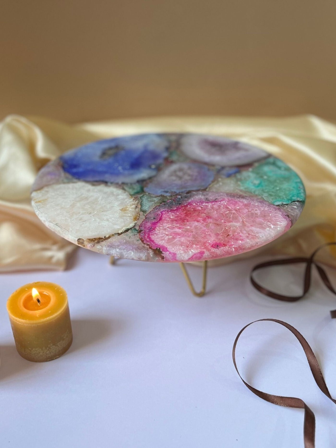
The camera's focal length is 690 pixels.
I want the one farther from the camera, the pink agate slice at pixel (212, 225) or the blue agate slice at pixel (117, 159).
blue agate slice
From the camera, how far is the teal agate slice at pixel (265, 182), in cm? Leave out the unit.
77.7
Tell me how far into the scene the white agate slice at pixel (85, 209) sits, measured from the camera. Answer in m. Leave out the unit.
0.722
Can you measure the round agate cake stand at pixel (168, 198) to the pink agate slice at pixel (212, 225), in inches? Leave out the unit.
2.9
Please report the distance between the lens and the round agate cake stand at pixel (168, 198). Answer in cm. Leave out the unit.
74.4
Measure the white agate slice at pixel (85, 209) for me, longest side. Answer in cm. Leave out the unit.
11.1
